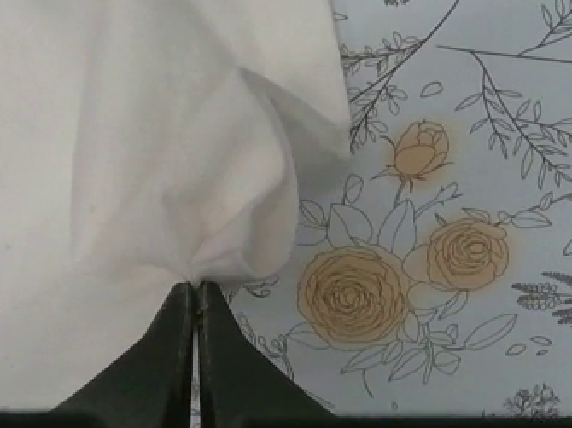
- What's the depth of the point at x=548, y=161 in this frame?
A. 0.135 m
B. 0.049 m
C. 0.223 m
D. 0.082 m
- C. 0.223 m
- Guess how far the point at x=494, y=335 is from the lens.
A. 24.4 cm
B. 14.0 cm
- A. 24.4 cm
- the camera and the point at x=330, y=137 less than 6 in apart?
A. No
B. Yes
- A. No
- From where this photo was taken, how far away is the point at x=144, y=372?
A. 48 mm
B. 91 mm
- B. 91 mm
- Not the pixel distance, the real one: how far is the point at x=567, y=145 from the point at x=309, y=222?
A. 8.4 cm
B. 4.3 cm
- A. 8.4 cm
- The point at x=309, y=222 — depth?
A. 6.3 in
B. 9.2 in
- B. 9.2 in
